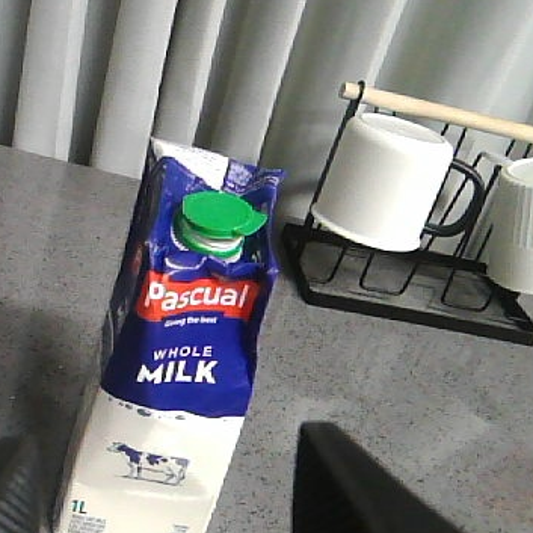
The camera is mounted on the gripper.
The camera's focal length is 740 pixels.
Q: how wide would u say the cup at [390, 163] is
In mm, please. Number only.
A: 128
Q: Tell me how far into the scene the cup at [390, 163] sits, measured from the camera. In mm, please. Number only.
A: 579
